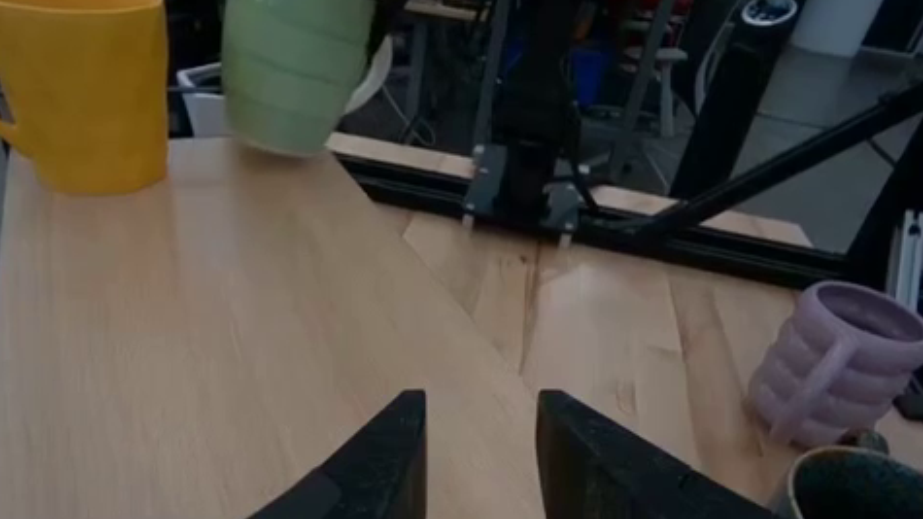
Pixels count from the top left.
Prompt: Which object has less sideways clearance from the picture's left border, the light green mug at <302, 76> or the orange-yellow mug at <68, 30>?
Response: The orange-yellow mug

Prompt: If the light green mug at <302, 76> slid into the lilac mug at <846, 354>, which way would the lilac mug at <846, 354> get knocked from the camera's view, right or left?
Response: Right

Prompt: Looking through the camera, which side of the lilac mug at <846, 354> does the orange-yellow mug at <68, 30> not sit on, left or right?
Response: Right

